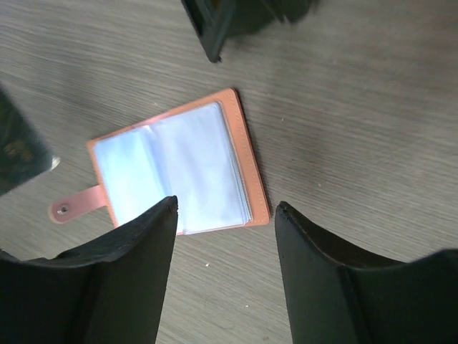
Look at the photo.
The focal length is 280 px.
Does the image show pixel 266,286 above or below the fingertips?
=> In the image, pixel 266,286 is below the fingertips.
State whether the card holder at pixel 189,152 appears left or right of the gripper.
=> Going by the photo, left.
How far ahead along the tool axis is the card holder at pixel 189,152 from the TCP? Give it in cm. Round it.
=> About 7 cm along the axis.
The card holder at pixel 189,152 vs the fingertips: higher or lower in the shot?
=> The card holder at pixel 189,152 is higher in the shot.
